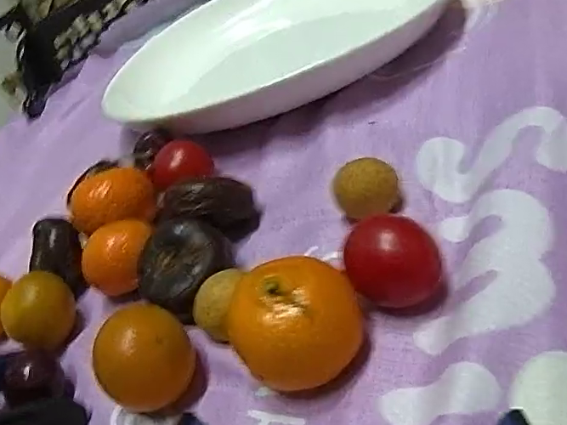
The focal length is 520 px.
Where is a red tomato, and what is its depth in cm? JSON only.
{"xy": [390, 255], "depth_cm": 15.4}
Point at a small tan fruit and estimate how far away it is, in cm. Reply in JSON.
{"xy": [366, 185], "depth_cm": 19.0}
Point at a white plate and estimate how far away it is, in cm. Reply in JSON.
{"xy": [276, 43], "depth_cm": 35.8}
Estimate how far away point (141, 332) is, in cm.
15.7
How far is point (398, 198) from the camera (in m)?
0.20
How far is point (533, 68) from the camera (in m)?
0.23
